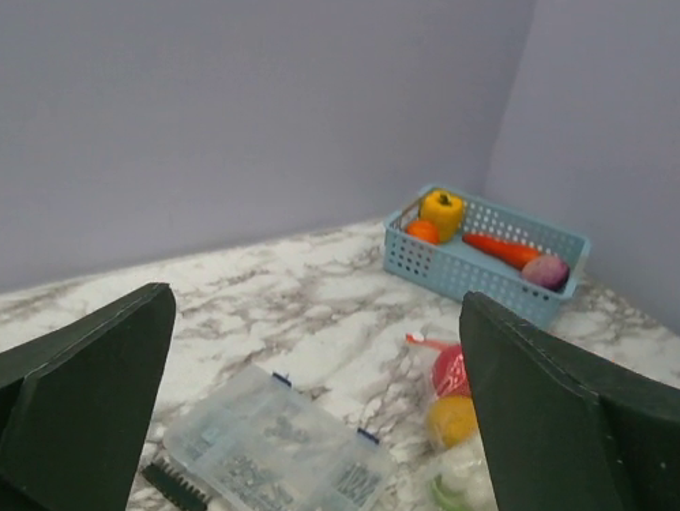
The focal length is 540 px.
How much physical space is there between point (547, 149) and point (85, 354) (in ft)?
3.401

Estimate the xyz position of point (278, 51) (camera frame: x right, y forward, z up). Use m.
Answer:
(-0.088, 0.754, 0.293)

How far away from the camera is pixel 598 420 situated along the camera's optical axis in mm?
72

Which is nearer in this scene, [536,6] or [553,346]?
[553,346]

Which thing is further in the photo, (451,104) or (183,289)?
(451,104)

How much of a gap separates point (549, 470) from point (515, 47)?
3.434 ft

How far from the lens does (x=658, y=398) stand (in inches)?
3.11

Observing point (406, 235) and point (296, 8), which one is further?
point (406, 235)

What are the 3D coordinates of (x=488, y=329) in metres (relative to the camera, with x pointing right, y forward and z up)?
(0.034, 0.124, -0.017)

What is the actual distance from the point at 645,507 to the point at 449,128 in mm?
1013

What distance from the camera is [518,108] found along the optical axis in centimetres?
104.6

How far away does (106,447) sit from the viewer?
4.32 inches

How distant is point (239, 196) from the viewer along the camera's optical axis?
0.856 meters

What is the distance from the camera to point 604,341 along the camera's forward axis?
803 mm

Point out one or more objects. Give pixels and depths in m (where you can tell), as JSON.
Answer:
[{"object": "bag", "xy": [474, 448]}, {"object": "black strip", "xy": [173, 488], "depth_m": 0.523}]

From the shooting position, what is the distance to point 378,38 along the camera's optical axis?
2.723 ft

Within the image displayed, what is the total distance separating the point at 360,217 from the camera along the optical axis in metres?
1.027

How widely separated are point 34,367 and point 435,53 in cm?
92.1
